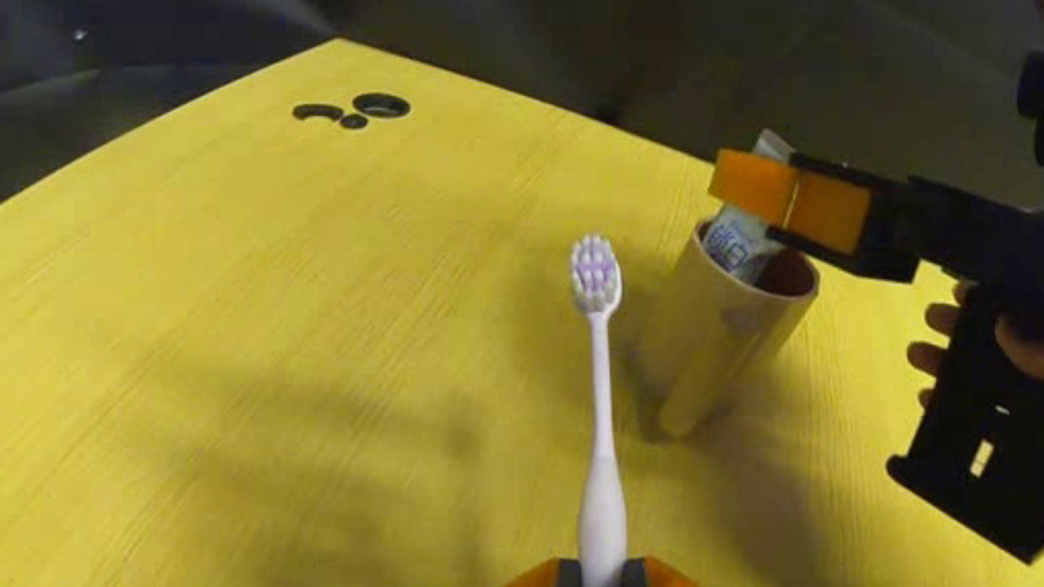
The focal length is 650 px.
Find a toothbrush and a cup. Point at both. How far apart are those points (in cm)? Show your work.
Toothbrush: at (588, 265), depth: about 17.7 cm
Cup: at (716, 327), depth: about 31.2 cm
Difference across the image: about 6.5 cm
Depth difference = 31.2 - 17.7 = 13.5 cm
Total distance = sqrt(difference across the image^2 + depth difference^2) = sqrt(6.5^2 + 13.5^2) = 15.0 cm
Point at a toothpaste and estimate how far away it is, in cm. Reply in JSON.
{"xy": [735, 241], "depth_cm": 30.6}
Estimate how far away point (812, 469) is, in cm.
36.0
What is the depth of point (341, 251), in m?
0.384
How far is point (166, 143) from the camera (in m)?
0.407
